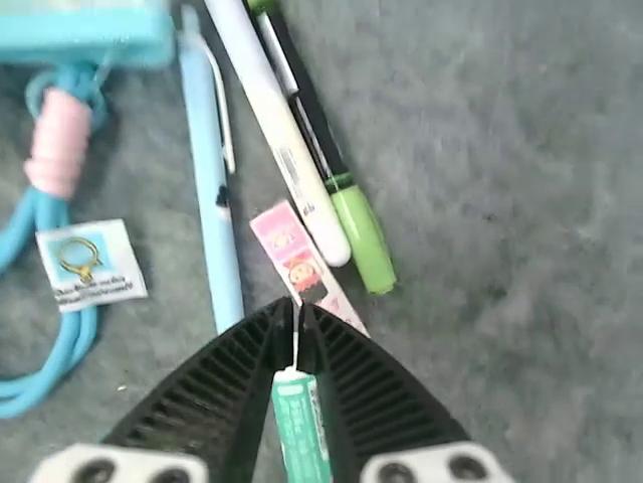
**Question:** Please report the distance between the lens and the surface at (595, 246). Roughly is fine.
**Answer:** 183mm.

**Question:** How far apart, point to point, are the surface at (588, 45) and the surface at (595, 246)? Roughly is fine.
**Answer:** 81mm.

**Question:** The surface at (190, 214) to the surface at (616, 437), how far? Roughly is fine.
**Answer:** 191mm.

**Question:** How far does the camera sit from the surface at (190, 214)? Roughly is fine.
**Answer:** 170mm.

